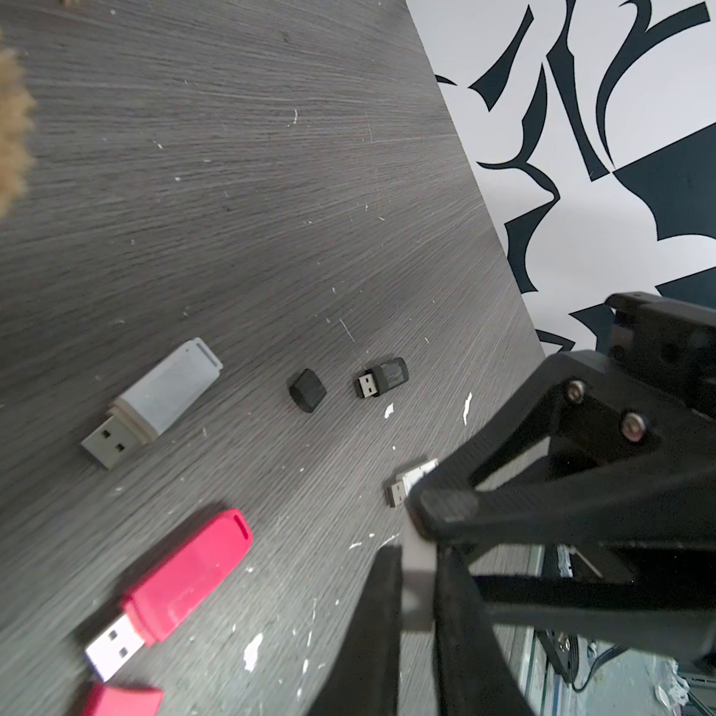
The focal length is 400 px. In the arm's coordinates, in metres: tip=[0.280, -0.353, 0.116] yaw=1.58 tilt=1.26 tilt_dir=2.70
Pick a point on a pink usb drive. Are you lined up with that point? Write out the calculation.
Pink usb drive: at (175, 588)
Spot straight below the gripper: (205, 584)
Error right in the image ~ -0.009 m
Error up in the image ~ -0.001 m
Image right, in the arm's axes = (cos(yaw), sin(yaw)) = (cos(1.58), sin(1.58)) = (-0.009, 1.000)
Image up, in the arm's axes = (-sin(yaw), cos(yaw)) = (-1.000, -0.009)
Move = error right * image right + error up * image up = -0.009 * (-0.009, 1.000) + (-0.001) * (-1.000, -0.009) = (0.001, -0.009) m
Goal = tip + move = (0.280, -0.353) + (0.001, -0.009) = (0.281, -0.362) m
Distance to move = sqrt(0.001**2 + (-0.009)**2) = 0.009 m
Lined up (within 0.02 m)? 0.009 < 0.02, so yes
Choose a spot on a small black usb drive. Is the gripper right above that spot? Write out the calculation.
Small black usb drive: at (386, 376)
Spot straight below the gripper: (205, 584)
Error right in the image ~ 0.093 m
Error up in the image ~ 0.116 m
Image right, in the arm's axes = (cos(yaw), sin(yaw)) = (cos(1.58), sin(1.58)) = (-0.009, 1.000)
Image up, in the arm's axes = (-sin(yaw), cos(yaw)) = (-1.000, -0.009)
Move = error right * image right + error up * image up = 0.093 * (-0.009, 1.000) + 0.116 * (-1.000, -0.009) = (-0.117, 0.092) m
Goal = tip + move = (0.280, -0.353) + (-0.117, 0.092) = (0.163, -0.261) m
Distance to move = sqrt((-0.117)**2 + 0.092**2) = 0.149 m
Lined up (within 0.02 m)? 0.149 >= 0.02, so no
